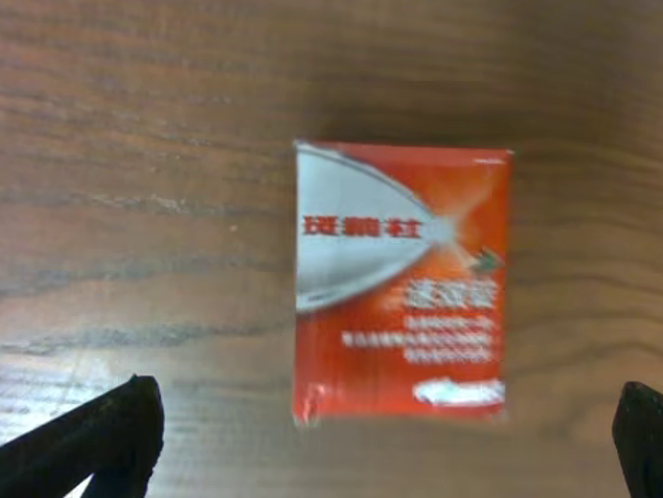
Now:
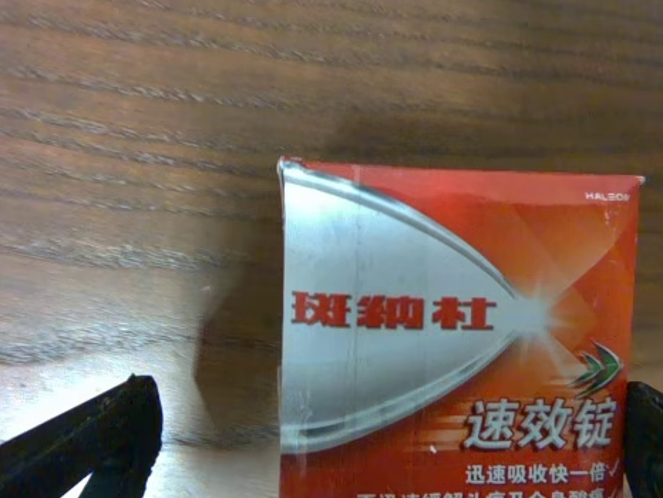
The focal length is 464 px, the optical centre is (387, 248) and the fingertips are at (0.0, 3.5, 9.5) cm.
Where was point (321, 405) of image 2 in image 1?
[321, 282]
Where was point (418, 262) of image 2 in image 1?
[377, 199]
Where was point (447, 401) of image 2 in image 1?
[394, 280]
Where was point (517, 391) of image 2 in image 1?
[435, 274]
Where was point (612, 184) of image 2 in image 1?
[488, 153]
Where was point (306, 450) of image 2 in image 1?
[310, 309]
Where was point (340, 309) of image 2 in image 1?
[332, 225]
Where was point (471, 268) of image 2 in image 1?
[408, 202]
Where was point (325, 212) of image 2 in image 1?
[322, 170]
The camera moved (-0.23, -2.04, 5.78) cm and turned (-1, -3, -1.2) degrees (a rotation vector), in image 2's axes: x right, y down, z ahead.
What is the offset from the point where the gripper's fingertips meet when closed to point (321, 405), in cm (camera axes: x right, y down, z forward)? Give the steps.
Same point in image 1: (321, 282)
Lens distortion: small
With the camera's turn undone = (321, 282) rotated by (1, 3, 1.2) degrees = (345, 273)
Disparity in y = 273 - 405 = -132 px
Pixels from centre = 273 - 248 = 25 px
Depth = (focal length * move down - pixels from centre * move ahead) / disparity = (464 * (-2.04) - 25 * 5.78) / (-132) = (-946.56 - 144.5) / (-132) = -1091.06 / (-132) = 8.3 cm
Right of the camera = (x - centre x) * depth / focal length = (321 - 387) * 8.3 / 464 = -1.2 cm
Down from the camera = (y - centre y) * depth / focal length = (405 - 248) * 8.3 / 464 = 2.8 cm
Offset = (right, down, depth) - fingertips = (-1.2, 2.8, 8.3) - (0.0, 3.5, 9.5) = (-1.2, -0.7, -1.2) cm
Would the fingertips close on that exact spot? maybe
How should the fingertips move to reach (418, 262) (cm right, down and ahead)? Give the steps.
Same point in image 1: (377, 199)
Lens distortion: small
With the camera's turn undone = (377, 199) rotated by (1, 3, 1.2) degrees = (402, 191)
Disparity in y = 191 - 262 = -71 px
Pixels from centre = 191 - 248 = -57 px
Depth = (focal length * move down - pixels from centre * move ahead) / disparity = (464 * (-2.04) - (-57) * 5.78) / (-71) = (-946.56 - (-329.46)) / (-71) = -617.1 / (-71) = 8.7 cm
Right of the camera = (x - centre x) * depth / focal length = (418 - 387) * 8.7 / 464 = 0.6 cm
Down from the camera = (y - centre y) * depth / focal length = (262 - 248) * 8.7 / 464 = 0.3 cm
Offset = (right, down, depth) - fingertips = (0.6, 0.3, 8.7) - (0.0, 3.5, 9.5) = (0.6, -3.2, -0.8) cm
Would the fingertips close on that exact spot? no
